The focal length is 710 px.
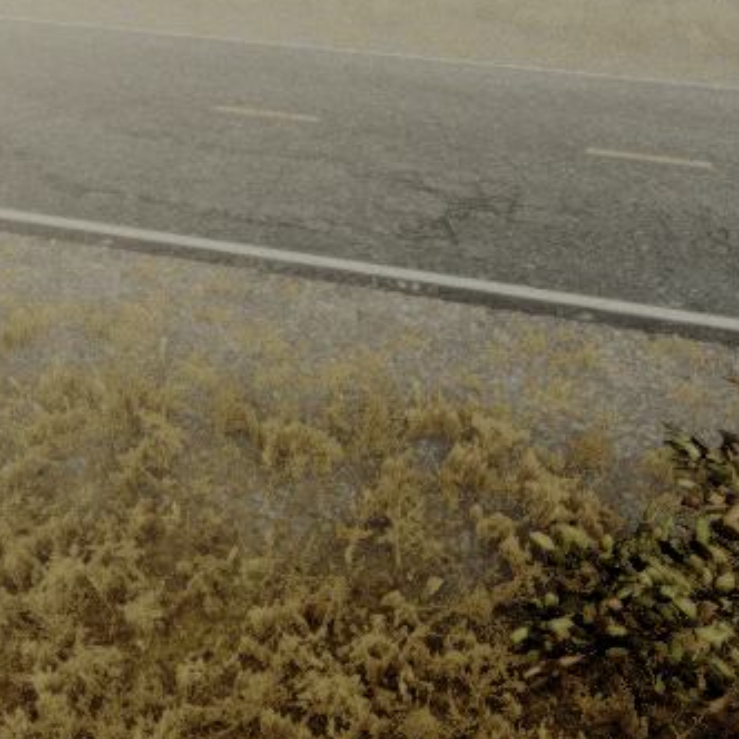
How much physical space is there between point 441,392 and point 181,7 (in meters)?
13.2

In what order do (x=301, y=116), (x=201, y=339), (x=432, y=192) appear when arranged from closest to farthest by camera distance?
1. (x=201, y=339)
2. (x=432, y=192)
3. (x=301, y=116)

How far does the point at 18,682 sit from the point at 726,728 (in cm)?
494

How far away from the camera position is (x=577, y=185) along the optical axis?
1011 centimetres

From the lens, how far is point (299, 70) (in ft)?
42.0

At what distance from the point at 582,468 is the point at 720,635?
3129 mm

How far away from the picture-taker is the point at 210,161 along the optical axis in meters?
10.0

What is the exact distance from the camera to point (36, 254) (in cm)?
847

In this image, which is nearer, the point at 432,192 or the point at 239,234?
the point at 239,234

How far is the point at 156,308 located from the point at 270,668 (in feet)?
14.1

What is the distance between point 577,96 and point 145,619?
11121 mm

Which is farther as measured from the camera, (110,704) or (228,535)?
(228,535)

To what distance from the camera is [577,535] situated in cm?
464

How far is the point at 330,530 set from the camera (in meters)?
6.08

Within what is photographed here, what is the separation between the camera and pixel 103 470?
20.6ft

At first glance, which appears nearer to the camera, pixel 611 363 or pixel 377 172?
pixel 611 363

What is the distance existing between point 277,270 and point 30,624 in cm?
471

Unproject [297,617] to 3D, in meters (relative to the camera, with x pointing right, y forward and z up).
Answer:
(-0.55, 5.31, -1.82)

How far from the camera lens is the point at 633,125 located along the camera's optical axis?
11.7m

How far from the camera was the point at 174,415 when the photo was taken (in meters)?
6.77

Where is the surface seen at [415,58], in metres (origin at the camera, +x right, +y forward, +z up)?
(0.84, 13.70, 6.02)

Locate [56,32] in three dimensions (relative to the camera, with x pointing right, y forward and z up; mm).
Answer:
(-6417, 13745, 6917)

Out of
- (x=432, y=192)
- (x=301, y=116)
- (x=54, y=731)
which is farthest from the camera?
(x=301, y=116)
